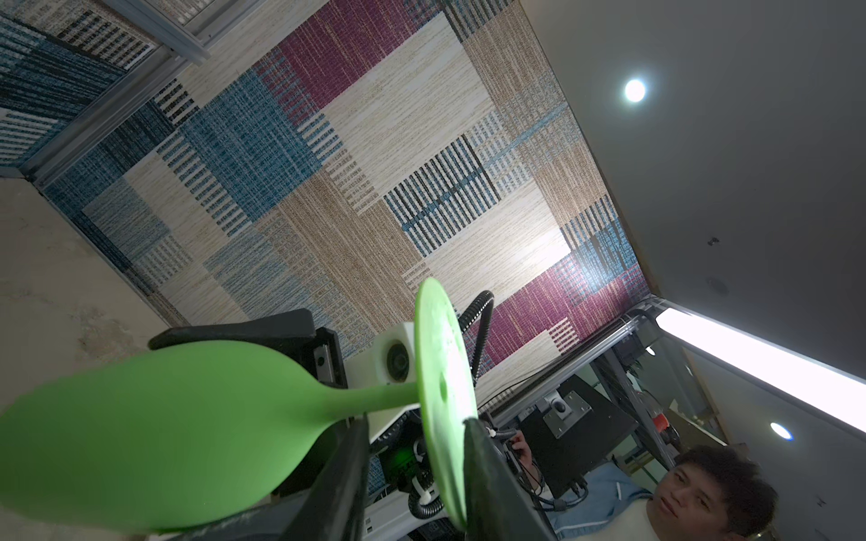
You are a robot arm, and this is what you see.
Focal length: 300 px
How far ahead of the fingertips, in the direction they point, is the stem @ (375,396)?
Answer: Around 15 mm forward.
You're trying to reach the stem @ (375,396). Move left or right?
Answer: Pretty sure it's left.
